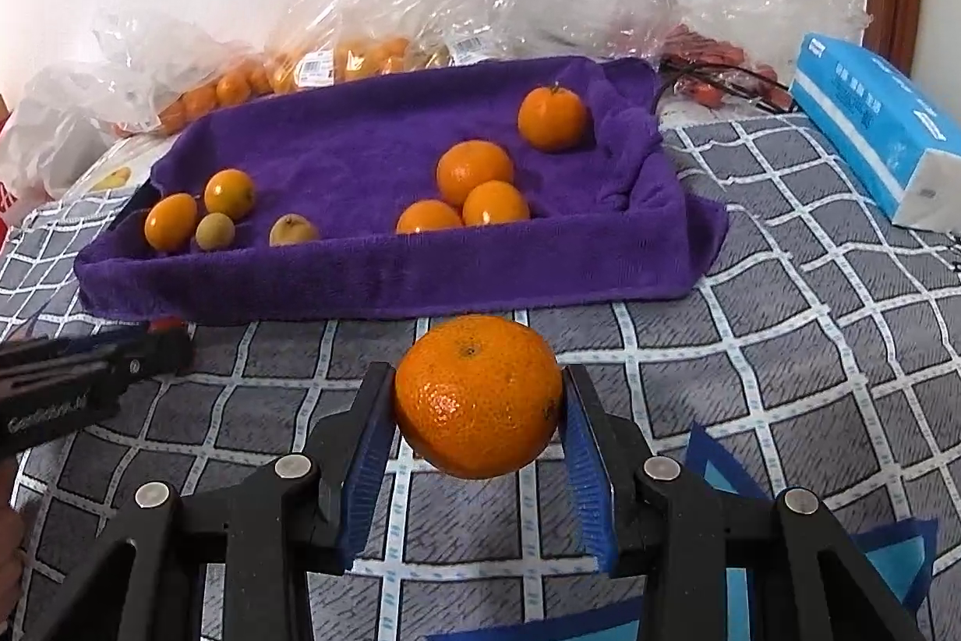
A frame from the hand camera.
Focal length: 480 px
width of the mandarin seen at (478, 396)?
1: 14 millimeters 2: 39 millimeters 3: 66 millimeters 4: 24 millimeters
2
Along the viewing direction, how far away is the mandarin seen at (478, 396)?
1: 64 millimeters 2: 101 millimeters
2
